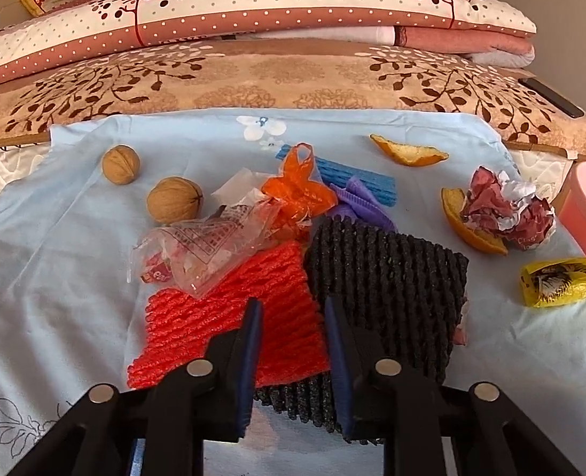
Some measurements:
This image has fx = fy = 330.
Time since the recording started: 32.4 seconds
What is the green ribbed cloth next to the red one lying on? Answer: The ribbed cloth beside the red one is black, not green; it lies on light blue fabric.
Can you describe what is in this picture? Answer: A dark gripper is over a light blue cloth holding red and black ribbed fabric pieces, walnuts, crumpled wrappers and pieces of peel.
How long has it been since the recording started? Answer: 32.4 seconds
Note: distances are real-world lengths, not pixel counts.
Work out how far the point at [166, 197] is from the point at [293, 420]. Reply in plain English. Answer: Looks like 14.6 centimetres.
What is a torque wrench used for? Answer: It tightens a bolt or nut to a chosen amount of torque.
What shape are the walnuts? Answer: Roundish
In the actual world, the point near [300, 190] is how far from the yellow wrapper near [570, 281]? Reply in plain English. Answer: Approximately 18.6 centimetres.
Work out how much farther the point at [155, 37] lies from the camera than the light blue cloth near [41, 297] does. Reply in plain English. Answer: The point at [155, 37] is farther by 31.6 centimetres.
